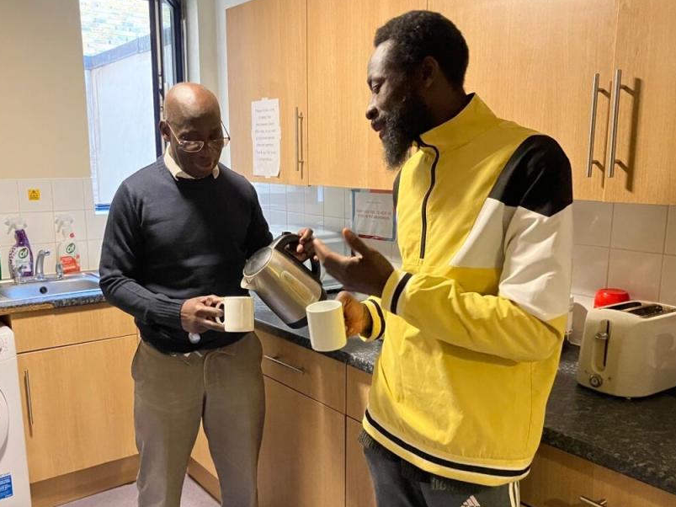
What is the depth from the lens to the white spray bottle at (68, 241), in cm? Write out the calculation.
Opposite edges: (65, 215), (70, 274)
Physical size parallel to the image plane ~ 27.6 cm
Size in the image = sqrt((70 - 65)**2 + (274 - 215)**2) = 59 px
Focal length ~ 630 px
Distance from the camera = focal length * physical size / size in the image = 630 * 27.6 / 59 = 294.7 cm
